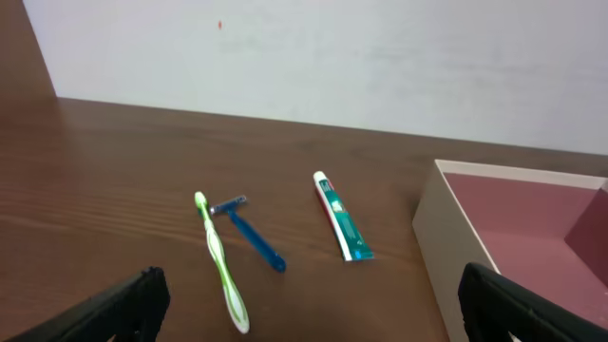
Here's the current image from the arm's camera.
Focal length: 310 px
Input: Suppose the picture were reflected as in a mirror. Where would the toothpaste sit relative to the gripper, right or left?
Output: left
Input: If the image gets a direction arrow showing which way the toothpaste must move to reach the gripper, does it point left or right?
Output: left
